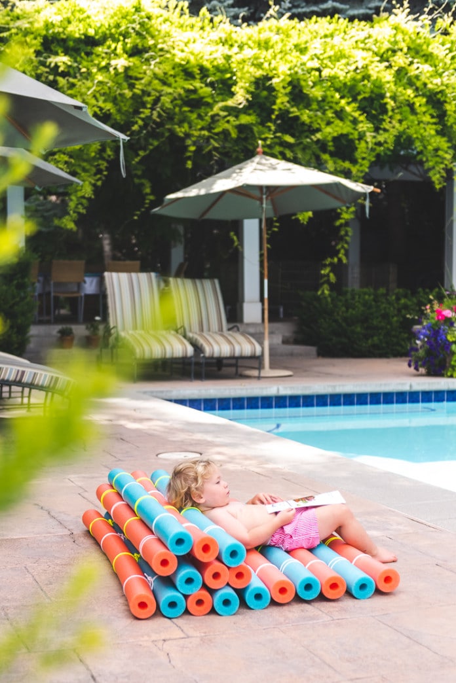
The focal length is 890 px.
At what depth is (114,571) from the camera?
331 cm

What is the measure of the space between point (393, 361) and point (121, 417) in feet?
20.5

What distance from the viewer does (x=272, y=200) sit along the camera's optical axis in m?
11.3

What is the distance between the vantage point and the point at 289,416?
9.10m

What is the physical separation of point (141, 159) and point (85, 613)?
423 inches

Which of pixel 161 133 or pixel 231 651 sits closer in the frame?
pixel 231 651

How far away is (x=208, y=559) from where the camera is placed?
289cm

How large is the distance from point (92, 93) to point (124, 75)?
46 centimetres

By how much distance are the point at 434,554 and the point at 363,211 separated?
1596 centimetres

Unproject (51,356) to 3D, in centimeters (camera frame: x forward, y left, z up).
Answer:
(92, 18, -2)

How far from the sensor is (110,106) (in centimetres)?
1091

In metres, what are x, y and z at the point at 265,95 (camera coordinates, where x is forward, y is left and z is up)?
(11.28, -0.47, 3.13)

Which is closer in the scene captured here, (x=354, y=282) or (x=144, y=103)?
(x=144, y=103)

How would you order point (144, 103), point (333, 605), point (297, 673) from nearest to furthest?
point (297, 673) → point (333, 605) → point (144, 103)

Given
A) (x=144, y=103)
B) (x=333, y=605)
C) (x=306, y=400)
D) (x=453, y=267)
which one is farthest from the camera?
(x=453, y=267)

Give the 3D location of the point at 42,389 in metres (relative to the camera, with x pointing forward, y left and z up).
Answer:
(5.90, 1.23, -0.32)

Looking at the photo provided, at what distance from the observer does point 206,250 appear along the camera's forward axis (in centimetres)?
1730

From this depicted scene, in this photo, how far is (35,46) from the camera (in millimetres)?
10203

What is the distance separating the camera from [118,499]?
372 centimetres

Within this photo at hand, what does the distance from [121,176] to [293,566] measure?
464 inches

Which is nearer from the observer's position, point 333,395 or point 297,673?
point 297,673

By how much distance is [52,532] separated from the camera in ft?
12.5

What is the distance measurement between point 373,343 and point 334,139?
307cm
